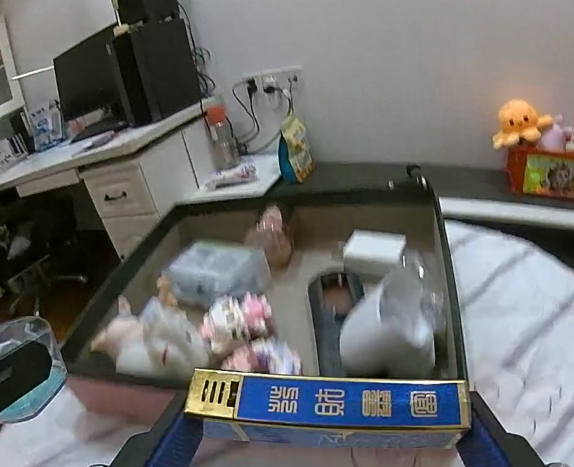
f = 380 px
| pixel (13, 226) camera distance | 60.8 in. |
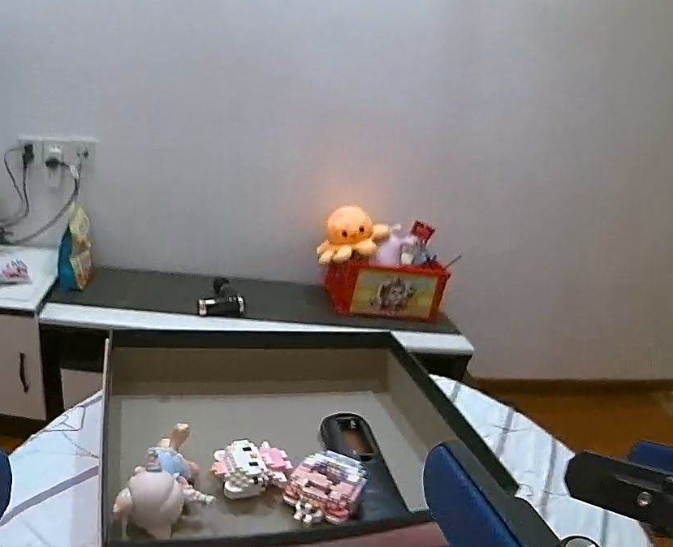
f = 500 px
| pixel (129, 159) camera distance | 52.3 in. |
